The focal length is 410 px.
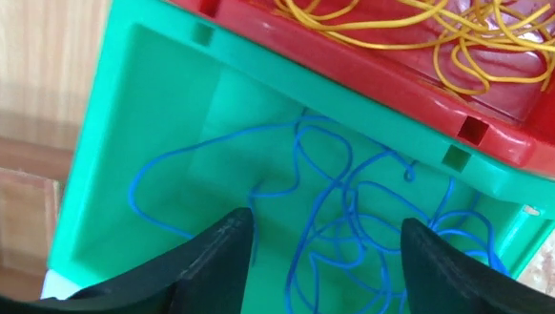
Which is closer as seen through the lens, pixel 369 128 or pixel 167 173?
pixel 369 128

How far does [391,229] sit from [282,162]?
67mm

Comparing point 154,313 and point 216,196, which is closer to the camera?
point 154,313

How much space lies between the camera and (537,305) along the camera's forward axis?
0.065 metres

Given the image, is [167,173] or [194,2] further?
[167,173]

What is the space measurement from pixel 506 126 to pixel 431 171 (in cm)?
8.4

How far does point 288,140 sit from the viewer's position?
216 millimetres

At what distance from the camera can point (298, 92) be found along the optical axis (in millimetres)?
131

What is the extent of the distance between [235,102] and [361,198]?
8.3 centimetres

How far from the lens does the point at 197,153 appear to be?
0.766 ft

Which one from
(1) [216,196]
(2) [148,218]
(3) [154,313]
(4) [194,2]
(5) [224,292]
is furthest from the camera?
(1) [216,196]

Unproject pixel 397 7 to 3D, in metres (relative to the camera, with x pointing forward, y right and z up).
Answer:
(0.182, 0.054, 0.067)

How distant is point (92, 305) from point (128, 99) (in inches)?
4.35

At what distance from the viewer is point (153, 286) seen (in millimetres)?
81

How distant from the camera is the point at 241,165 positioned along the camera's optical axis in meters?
0.228

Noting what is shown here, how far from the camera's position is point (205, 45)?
137 millimetres

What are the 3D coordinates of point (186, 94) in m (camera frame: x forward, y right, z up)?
(0.196, -0.041, 0.028)

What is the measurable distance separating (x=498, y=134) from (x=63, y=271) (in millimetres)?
173

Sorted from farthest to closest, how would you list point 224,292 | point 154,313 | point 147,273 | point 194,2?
point 194,2 → point 224,292 → point 147,273 → point 154,313

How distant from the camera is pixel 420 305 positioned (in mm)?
108

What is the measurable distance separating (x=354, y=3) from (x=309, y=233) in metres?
0.118

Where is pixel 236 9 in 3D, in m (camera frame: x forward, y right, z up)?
(0.130, -0.012, 0.045)

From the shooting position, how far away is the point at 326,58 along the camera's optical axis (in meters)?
0.124
